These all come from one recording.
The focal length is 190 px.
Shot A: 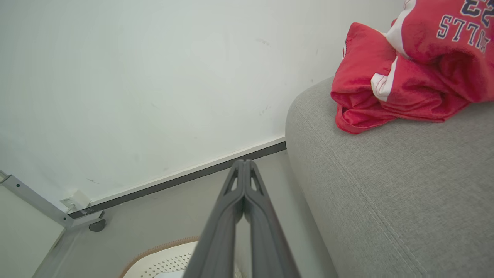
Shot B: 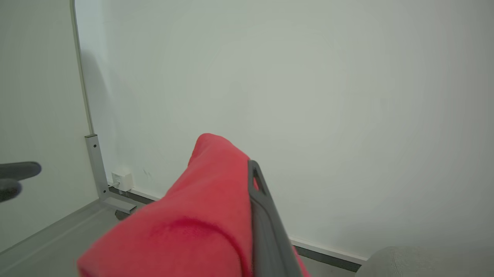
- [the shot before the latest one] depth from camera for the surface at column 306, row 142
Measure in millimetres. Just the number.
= 348
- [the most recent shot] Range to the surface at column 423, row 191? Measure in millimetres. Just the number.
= 513
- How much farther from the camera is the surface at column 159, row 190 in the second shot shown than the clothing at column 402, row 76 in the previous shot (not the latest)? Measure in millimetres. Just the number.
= 704
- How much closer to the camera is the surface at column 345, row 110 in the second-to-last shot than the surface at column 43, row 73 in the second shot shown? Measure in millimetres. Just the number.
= 299
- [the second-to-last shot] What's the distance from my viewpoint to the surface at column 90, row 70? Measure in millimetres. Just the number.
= 582
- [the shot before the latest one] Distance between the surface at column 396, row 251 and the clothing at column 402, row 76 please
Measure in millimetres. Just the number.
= 181
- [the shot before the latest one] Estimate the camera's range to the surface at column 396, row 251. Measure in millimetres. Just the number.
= 171
